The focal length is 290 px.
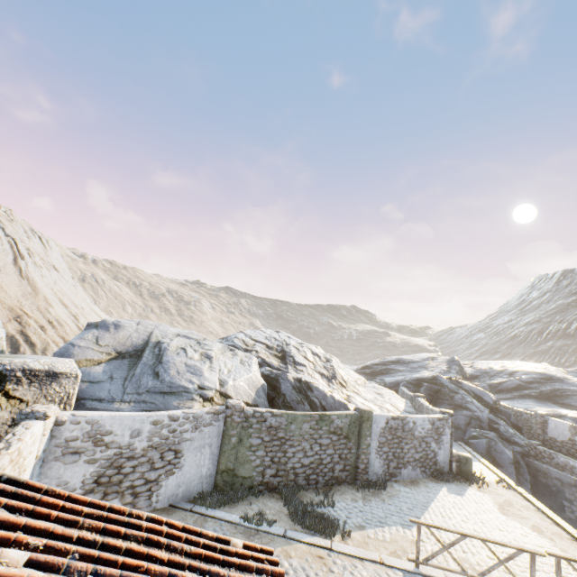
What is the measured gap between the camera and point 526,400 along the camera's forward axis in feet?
92.1

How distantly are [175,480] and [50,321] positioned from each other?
25392 millimetres

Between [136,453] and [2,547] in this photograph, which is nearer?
[2,547]

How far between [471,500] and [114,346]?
702 inches

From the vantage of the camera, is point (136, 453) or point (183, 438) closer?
point (136, 453)

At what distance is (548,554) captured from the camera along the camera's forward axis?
7.76 meters

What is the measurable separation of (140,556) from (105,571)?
0.47 m

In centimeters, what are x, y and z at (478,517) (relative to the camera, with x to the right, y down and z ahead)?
(761, 916, 1156)

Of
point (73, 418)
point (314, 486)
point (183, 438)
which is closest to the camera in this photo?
point (73, 418)

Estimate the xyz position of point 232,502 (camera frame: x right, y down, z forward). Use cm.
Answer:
(-200, 761, 1026)

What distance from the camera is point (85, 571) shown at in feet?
7.55

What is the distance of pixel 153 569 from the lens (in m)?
2.66

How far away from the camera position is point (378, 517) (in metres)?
10.5

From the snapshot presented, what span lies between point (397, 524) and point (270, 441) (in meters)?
5.28

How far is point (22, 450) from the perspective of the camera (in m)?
6.30

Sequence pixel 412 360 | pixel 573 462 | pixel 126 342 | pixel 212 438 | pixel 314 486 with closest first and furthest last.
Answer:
pixel 212 438 → pixel 314 486 → pixel 126 342 → pixel 573 462 → pixel 412 360

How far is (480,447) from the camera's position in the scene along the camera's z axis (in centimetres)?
2067

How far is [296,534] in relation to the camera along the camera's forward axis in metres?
8.95

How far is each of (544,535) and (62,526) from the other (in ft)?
52.5

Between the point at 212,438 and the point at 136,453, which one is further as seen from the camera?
the point at 212,438

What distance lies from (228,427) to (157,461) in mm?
2534

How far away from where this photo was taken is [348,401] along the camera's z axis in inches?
698

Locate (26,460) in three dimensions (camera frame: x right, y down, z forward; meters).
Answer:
(-6.08, 3.99, 6.70)
